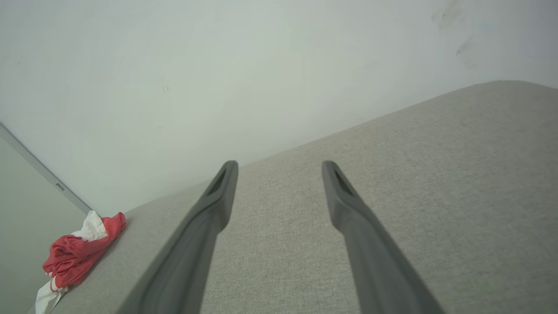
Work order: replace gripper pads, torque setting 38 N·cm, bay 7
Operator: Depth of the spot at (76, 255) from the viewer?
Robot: 0.403m
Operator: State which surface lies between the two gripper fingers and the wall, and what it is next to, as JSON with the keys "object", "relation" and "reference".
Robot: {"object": "grey textured surface", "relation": "next to", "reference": "white wall"}
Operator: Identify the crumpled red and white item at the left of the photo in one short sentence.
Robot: It looks like a bunched-up piece of fabric, perhaps a cloth or a garment.
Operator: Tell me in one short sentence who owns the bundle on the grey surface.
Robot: I can't tell who owns it from a photo.
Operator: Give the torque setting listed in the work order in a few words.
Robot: 38 N·cm
